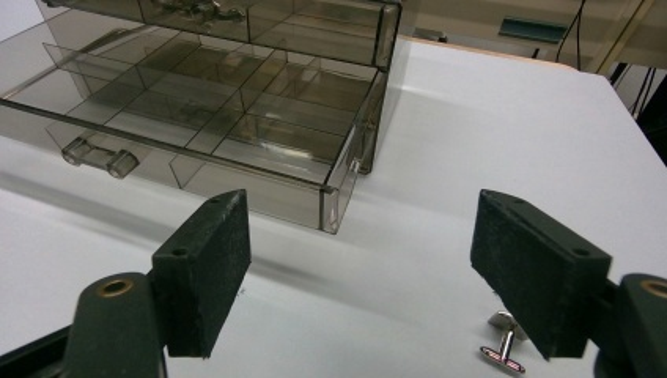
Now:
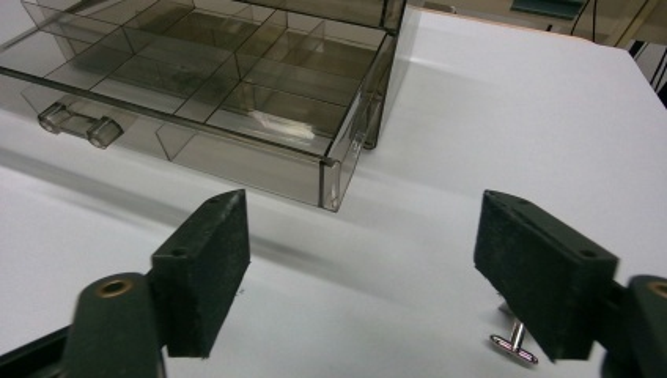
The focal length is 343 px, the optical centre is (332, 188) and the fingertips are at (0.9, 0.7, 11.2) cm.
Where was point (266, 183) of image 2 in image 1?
[270, 208]
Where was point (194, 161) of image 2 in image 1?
[203, 188]
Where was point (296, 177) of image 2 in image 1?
[298, 202]
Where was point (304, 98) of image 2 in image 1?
[303, 128]
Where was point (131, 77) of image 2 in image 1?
[143, 110]
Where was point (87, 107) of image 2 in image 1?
[106, 141]
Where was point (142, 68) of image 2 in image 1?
[153, 102]
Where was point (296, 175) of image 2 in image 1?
[298, 201]
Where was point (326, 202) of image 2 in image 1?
[326, 225]
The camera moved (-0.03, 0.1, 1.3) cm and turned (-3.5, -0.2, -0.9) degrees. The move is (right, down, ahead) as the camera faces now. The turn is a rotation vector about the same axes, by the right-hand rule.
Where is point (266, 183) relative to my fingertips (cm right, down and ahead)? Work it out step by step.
Match in image 1: (270, 208)
Lens distortion: small
Corrected for the turn = (270, 208) rotated by (3.5, 0.2, 0.9) degrees = (271, 186)
Disparity in x = 271 - 266 = 5 px, too small to triangulate
Depth by eye ~ 13.9 cm
Right of the camera = (x - centre x) * depth / focal length = (266 - 332) * 13.9 / 343 = -2.7 cm
Down from the camera = (y - centre y) * depth / focal length = (183 - 188) * 13.9 / 343 = -0.2 cm
From the fingertips = (right, down, depth) - fingertips = (-2.7, -0.2, 13.9) - (0.9, 0.7, 11.2) = (-3.6, -0.9, 2.7) cm
Would closing now pinch that exact spot? no
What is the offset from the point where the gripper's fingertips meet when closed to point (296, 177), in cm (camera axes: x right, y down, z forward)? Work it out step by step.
Match in image 1: (298, 202)
Lens distortion: small
Corrected for the turn = (298, 202) rotated by (3.5, 0.2, 0.9) degrees = (299, 181)
Disparity in y = 181 - 177 = 4 px, too small to triangulate
Depth by eye ~ 12.8 cm
Right of the camera = (x - centre x) * depth / focal length = (296 - 332) * 12.8 / 343 = -1.3 cm
Down from the camera = (y - centre y) * depth / focal length = (177 - 188) * 12.8 / 343 = -0.4 cm
From the fingertips = (right, down, depth) - fingertips = (-1.3, -0.4, 12.8) - (0.9, 0.7, 11.2) = (-2.2, -1.1, 1.6) cm
Would closing now pinch that exact spot? no
